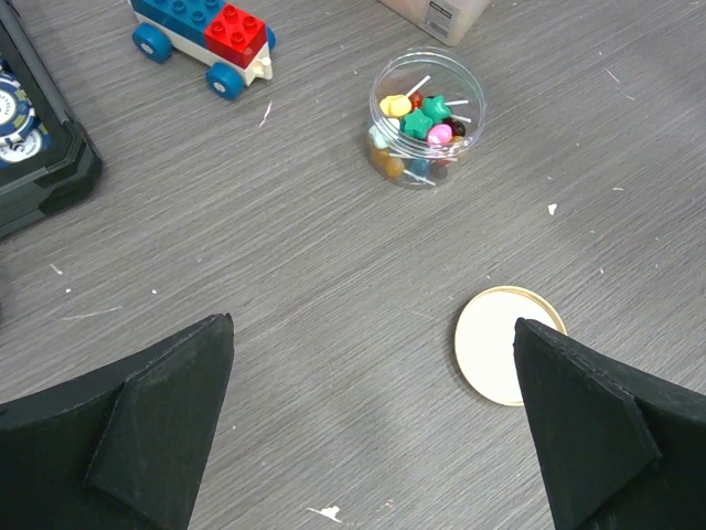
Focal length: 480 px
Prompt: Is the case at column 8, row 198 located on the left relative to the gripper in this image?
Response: Yep.

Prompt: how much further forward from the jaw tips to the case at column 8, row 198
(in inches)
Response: Approximately 5.3 inches.

